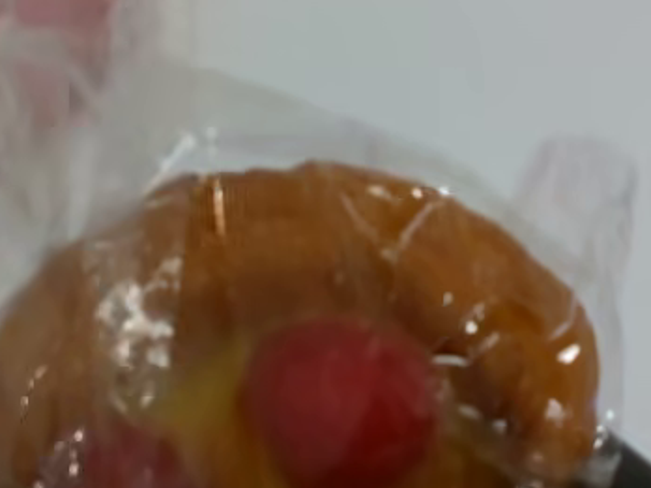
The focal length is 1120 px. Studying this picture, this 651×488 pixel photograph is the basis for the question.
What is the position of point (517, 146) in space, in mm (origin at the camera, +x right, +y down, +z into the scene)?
(51, -26, 305)

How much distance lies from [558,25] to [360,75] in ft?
0.189

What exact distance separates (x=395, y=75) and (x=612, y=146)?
0.203ft

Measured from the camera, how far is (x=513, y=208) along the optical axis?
301 millimetres

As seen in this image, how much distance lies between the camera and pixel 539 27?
313 mm

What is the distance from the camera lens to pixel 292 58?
0.302m

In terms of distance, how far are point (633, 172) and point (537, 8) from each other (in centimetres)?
5.2

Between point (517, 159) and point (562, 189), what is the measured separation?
14 mm

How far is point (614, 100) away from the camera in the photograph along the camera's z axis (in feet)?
1.022

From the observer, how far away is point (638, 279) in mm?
302

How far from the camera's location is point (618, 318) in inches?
11.80

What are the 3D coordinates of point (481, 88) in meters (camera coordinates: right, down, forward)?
(0.042, -0.042, 0.307)

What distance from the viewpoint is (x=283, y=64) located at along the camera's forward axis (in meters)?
0.301

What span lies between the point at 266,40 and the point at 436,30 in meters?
0.046

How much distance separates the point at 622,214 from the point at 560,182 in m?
0.018

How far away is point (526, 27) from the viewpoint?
31.3 centimetres

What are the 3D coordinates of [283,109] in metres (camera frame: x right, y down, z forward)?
(-0.011, -0.035, 0.298)

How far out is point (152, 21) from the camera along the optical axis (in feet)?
0.977
